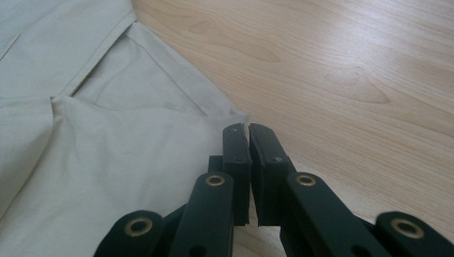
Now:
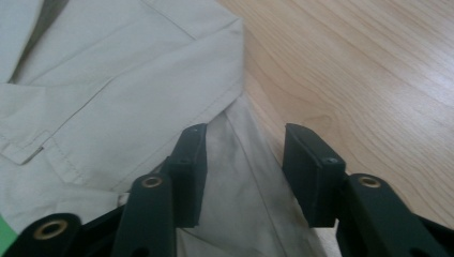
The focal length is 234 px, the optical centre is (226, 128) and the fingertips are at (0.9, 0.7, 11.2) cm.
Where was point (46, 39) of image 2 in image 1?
out of view
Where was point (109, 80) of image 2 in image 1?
[19, 34]
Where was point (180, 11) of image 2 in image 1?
out of view
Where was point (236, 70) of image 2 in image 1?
[127, 3]
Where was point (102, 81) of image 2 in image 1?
[13, 36]
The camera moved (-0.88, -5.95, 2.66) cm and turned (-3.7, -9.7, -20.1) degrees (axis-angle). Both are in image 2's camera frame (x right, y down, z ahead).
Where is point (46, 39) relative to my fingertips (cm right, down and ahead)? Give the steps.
Match in image 1: out of view, so can't triangulate
Estimated depth ≈ 12.2 cm
Right of the camera = (x - centre x) × depth / focal length = (46 - 226) × 12.2 / 234 = -9.4 cm
Down from the camera = (y - centre y) × depth / focal length = (39 - 128) × 12.2 / 234 = -4.6 cm
From the fingertips = (right, down, depth) - fingertips = (-9.4, -4.6, 12.2) - (0.9, 0.7, 11.2) = (-10.3, -5.3, 1.0) cm
Between the fingers? no
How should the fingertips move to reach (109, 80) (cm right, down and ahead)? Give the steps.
Match in image 1: (19, 34)
Lens distortion: small
With the camera's turn undone = (19, 34) rotated by (3.7, 9.7, 20.1) degrees = (116, -27)
Parallax in y = -27 - 80 = -107 px
Pixels from centre = -27 - 128 = -155 px
Depth = (focal length × move down - pixels from centre × move ahead) / parallax = (234 × (-5.95) - (-155) × 2.66) / (-107) = (-1392.3 - (-412.3)) / (-107) = -980 / (-107) = 9.2 cm
Right of the camera = (x - centre x) × depth / focal length = (109 - 226) × 9.2 / 234 = -4.6 cm
Down from the camera = (y - centre y) × depth / focal length = (80 - 128) × 9.2 / 234 = -1.9 cm
From the fingertips = (right, down, depth) - fingertips = (-4.6, -1.9, 9.2) - (0.9, 0.7, 11.2) = (-5.5, -2.6, -2.0) cm
Between the fingers? no
